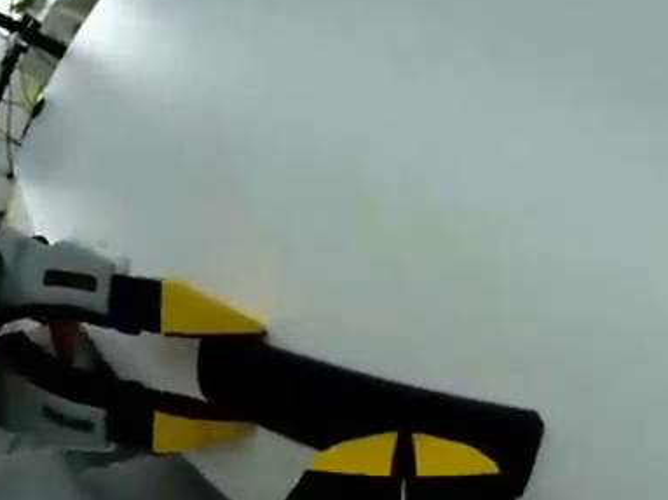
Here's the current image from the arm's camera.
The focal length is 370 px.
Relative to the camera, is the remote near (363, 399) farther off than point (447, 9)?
No.
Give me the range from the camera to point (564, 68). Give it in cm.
12.6 centimetres, roughly.
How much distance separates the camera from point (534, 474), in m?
It's roughly 0.107 metres from the lens.
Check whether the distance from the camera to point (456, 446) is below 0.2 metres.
Yes.
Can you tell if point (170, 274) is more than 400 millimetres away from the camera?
No.
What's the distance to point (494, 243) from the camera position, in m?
The camera is 0.130 metres from point (494, 243).
